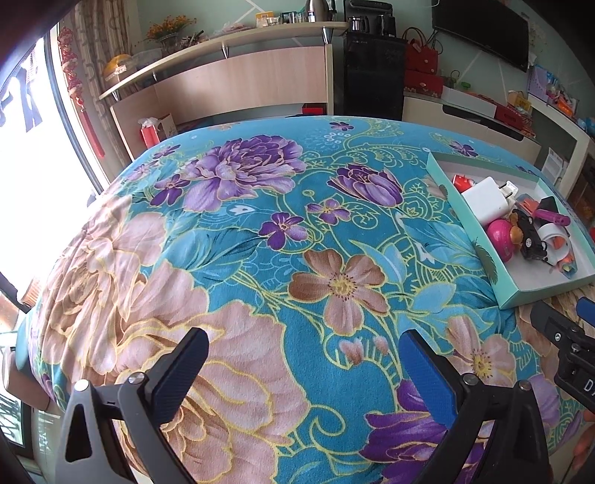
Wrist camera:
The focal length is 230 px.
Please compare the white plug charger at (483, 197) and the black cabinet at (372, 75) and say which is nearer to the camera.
The white plug charger, by the look of it.
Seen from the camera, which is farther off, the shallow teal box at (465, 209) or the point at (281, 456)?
The shallow teal box at (465, 209), I'd say.
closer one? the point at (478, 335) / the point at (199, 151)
The point at (478, 335), I think.
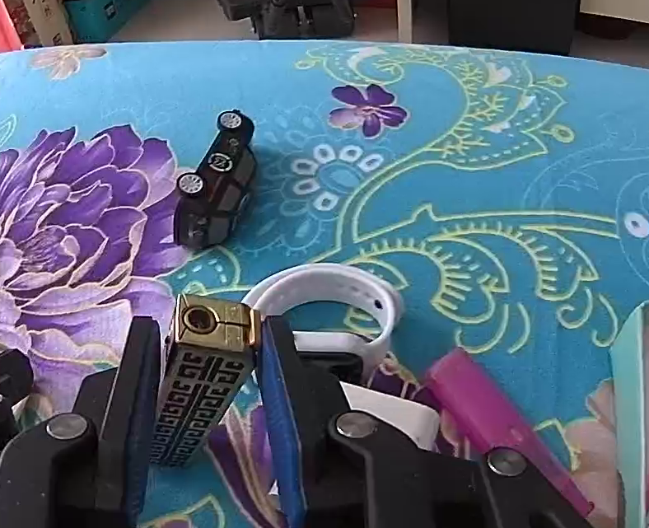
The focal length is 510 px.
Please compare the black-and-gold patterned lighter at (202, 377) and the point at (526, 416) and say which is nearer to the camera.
The black-and-gold patterned lighter at (202, 377), by the look of it.
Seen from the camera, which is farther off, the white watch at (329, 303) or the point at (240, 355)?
The white watch at (329, 303), I'd say.
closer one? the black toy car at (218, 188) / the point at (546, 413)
The point at (546, 413), I think.
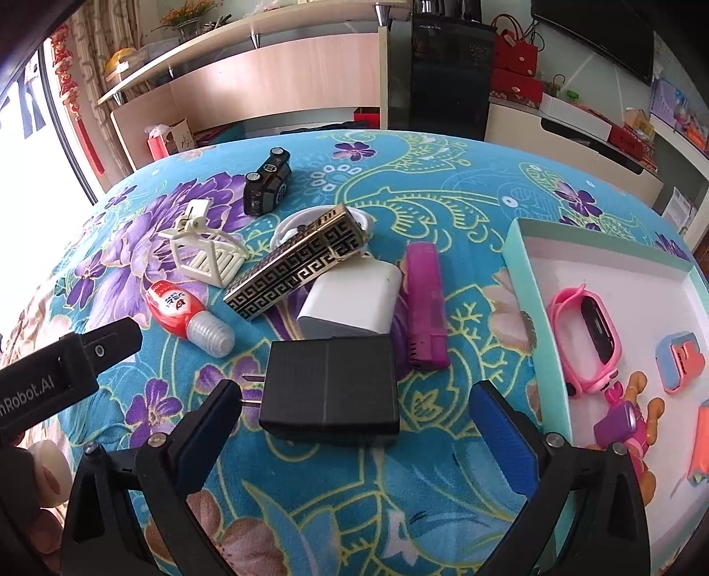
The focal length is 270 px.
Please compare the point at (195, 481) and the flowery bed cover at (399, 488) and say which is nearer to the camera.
The point at (195, 481), by the look of it.
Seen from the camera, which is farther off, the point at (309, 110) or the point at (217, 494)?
The point at (309, 110), I'd say.
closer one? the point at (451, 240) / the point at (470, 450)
The point at (470, 450), I think.
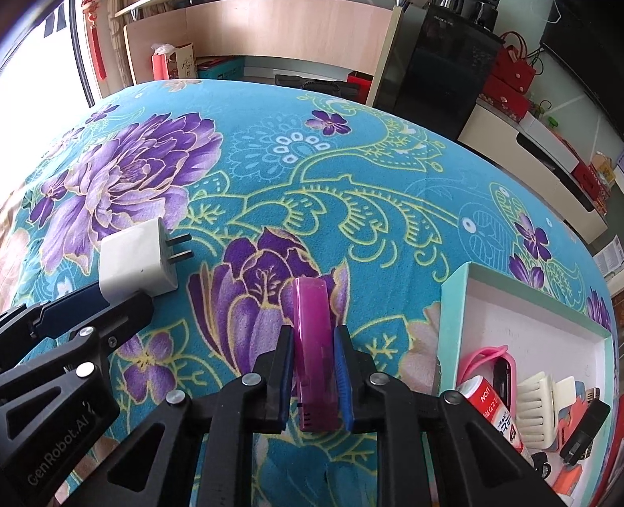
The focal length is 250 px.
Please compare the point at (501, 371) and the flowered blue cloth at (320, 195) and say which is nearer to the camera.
The point at (501, 371), by the look of it.
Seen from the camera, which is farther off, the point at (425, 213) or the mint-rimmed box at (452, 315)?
The point at (425, 213), I'd say.
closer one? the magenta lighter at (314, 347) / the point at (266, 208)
The magenta lighter at (314, 347), I think.
